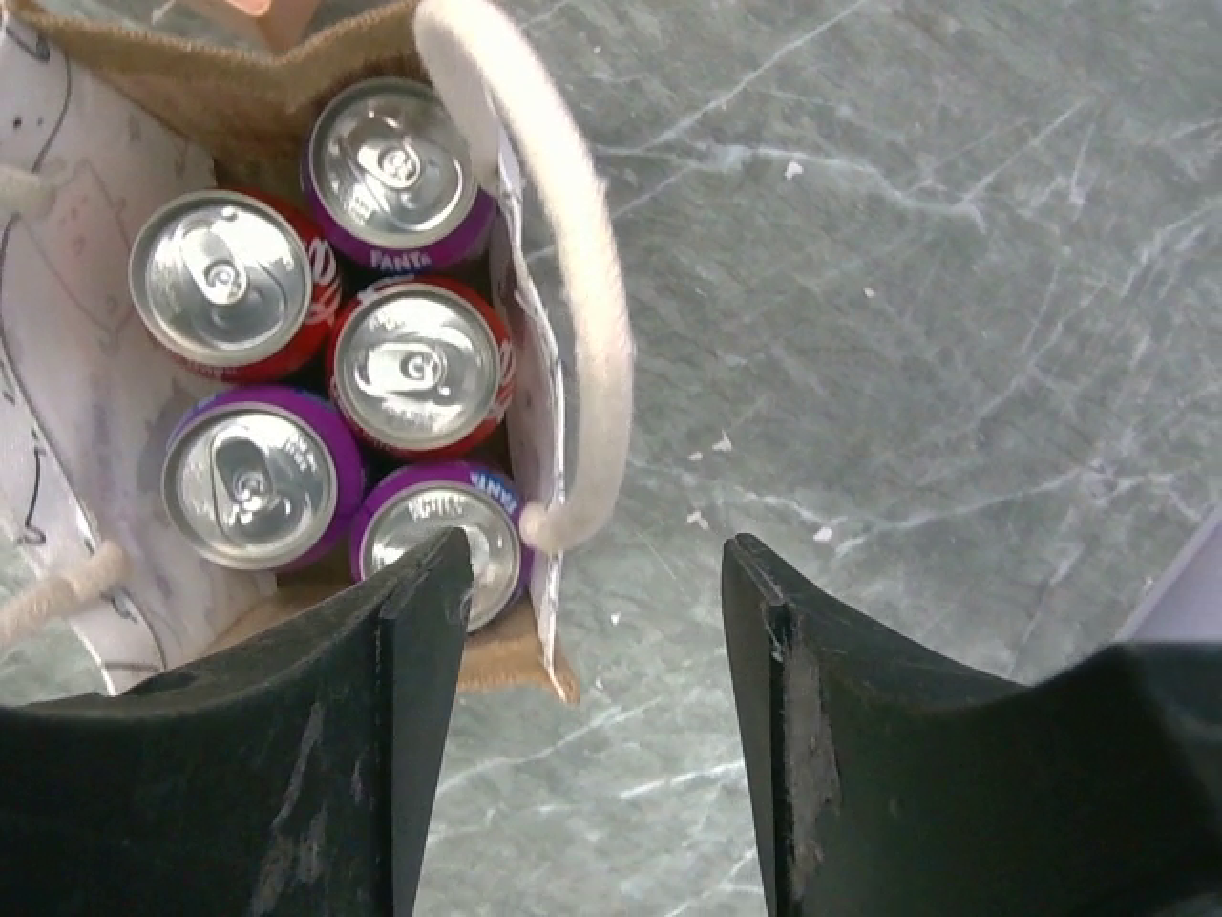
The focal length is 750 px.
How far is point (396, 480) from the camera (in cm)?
25.8
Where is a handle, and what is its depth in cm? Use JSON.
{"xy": [478, 56], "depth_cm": 12.4}
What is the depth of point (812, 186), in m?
0.392
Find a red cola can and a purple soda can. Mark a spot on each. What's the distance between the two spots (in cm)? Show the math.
Red cola can: pixel (235, 277), depth ≈ 23.7 cm
Purple soda can: pixel (264, 472), depth ≈ 24.4 cm
Offset in the image plane ≈ 6.2 cm
Depth offset = 24.4 − 23.7 = 0.7 cm
Straight-line distance = √(offset in the image plane² + depth offset²) = √(6.2² + 0.7²) = 6.2 cm
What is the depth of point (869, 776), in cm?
6.9
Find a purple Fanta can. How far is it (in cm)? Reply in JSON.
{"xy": [422, 501], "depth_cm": 25.6}
